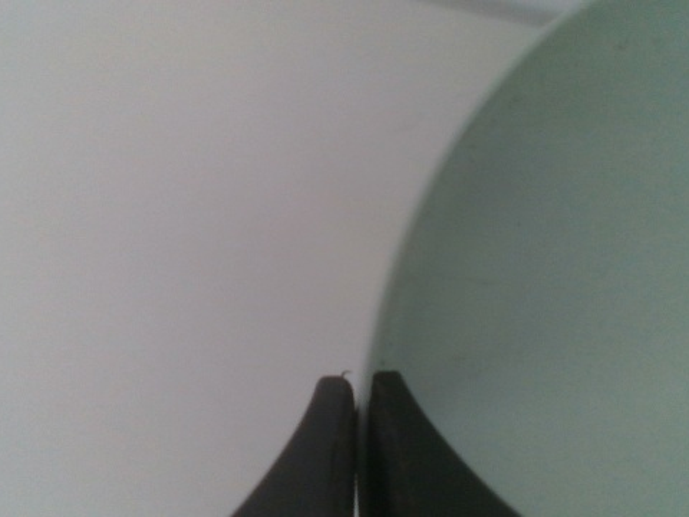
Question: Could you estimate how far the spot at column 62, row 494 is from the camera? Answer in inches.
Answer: 8.9 inches

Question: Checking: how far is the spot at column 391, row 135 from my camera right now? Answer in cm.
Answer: 25.4 centimetres

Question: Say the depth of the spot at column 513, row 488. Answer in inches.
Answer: 6.0 inches

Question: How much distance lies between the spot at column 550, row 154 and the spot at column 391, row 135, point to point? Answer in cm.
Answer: 10.9 centimetres

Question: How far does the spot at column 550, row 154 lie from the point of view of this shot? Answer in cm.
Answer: 15.2 centimetres

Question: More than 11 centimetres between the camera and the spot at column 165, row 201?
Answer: Yes

